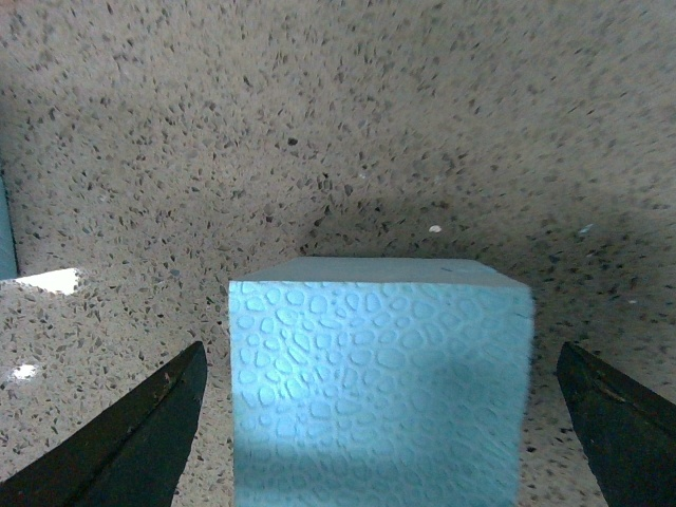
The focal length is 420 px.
I want to know the distance between the gripper fingertips and the blue block located at (381, 369). I need it in cm. A rough figure will do. Number only. 3
